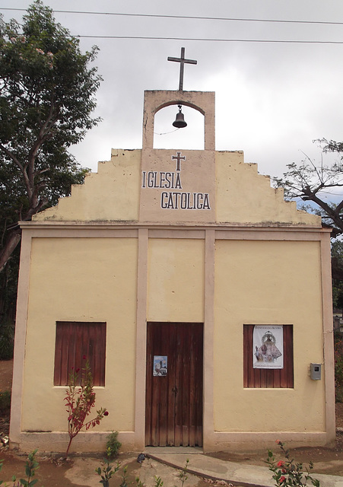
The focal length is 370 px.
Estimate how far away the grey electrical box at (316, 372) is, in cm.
685.9
